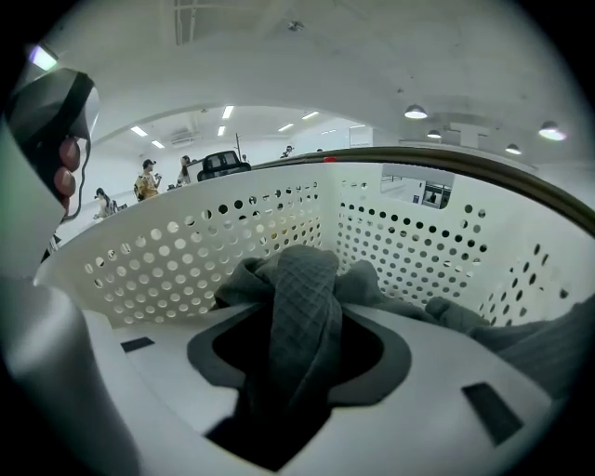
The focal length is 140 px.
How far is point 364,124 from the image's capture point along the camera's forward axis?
128.04 inches

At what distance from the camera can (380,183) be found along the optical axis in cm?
15.9

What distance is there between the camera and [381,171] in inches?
6.03

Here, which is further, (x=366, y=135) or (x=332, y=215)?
(x=366, y=135)

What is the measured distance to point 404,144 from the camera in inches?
184.62

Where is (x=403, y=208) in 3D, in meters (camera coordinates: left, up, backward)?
(-0.127, 0.033, -0.147)

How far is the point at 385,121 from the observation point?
11.146ft

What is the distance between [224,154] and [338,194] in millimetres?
1322

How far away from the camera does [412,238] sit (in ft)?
0.487

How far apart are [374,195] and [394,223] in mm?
46

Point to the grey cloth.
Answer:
(302, 306)

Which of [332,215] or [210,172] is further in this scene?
[210,172]

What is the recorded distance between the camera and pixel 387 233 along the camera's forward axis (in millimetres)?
172

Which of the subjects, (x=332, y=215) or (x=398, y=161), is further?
(x=398, y=161)

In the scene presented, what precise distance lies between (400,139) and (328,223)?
7518 millimetres

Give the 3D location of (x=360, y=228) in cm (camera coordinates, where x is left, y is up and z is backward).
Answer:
(-9.1, 1.0, -19.9)

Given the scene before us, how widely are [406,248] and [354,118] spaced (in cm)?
443.2

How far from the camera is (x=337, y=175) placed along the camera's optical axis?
0.197 meters
